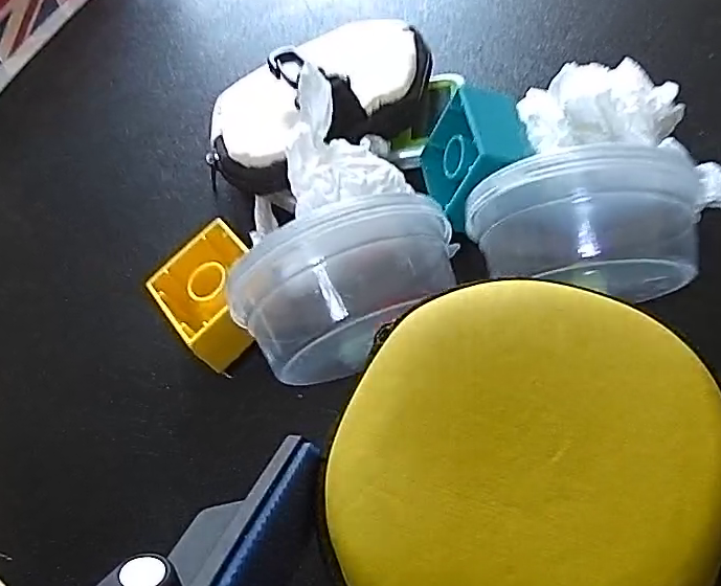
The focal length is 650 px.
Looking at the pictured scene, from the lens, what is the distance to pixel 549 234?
0.137 m

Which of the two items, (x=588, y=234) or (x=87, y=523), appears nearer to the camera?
(x=588, y=234)

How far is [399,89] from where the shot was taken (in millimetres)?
200

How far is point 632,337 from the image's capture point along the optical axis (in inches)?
3.96

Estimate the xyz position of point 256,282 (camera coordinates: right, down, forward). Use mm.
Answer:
(-24, -2, 148)

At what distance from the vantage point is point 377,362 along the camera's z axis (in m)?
0.117

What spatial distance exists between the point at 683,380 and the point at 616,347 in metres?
0.013

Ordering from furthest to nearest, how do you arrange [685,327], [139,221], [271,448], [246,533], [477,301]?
1. [139,221]
2. [271,448]
3. [685,327]
4. [477,301]
5. [246,533]

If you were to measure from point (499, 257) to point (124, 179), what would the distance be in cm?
18.4

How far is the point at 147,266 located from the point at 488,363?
16.2 centimetres

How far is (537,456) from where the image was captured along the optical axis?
97mm

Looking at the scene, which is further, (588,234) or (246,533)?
(588,234)

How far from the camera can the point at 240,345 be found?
190 mm

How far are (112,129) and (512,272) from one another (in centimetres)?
22.4

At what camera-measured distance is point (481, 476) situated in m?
0.098

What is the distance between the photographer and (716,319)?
0.514 ft

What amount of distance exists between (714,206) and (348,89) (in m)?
0.120

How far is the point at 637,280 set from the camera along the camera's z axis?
138 mm

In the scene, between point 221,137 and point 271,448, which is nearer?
point 271,448

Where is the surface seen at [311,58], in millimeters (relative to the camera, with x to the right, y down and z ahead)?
(-20, -83, 222)

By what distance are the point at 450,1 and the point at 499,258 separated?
6.69 inches

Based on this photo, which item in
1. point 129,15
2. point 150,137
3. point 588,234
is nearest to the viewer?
point 588,234

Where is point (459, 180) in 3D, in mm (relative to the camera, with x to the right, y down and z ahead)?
(28, -32, 181)
